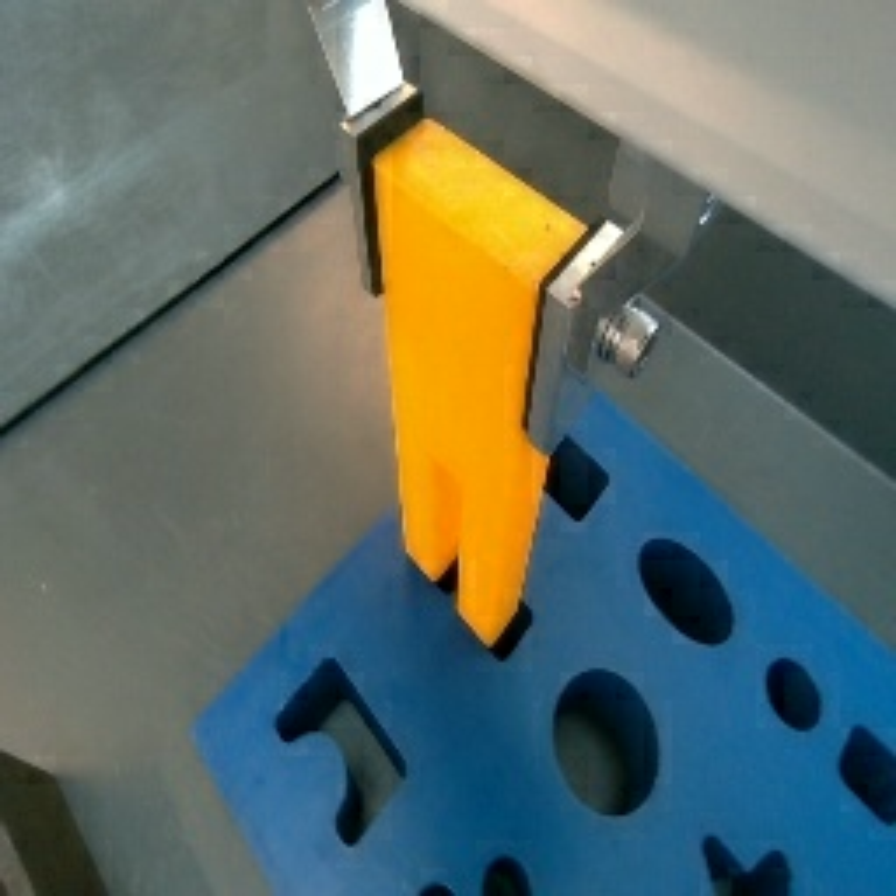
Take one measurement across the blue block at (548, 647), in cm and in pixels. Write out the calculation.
True span: about 26.5 cm
Opposite edges: (267, 647), (883, 647)
Span in the image = 883 - 267 = 616 px
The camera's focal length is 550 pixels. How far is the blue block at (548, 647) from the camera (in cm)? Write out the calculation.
Depth = focal length * true span / span in the image = 550 * 26.5 / 616 = 23.7 cm
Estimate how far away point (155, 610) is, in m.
0.292
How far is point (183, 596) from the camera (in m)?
0.295
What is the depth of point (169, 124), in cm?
39.0
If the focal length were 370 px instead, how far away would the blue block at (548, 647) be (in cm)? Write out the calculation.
Depth = focal length * true span / span in the image = 370 * 26.5 / 616 = 15.9 cm
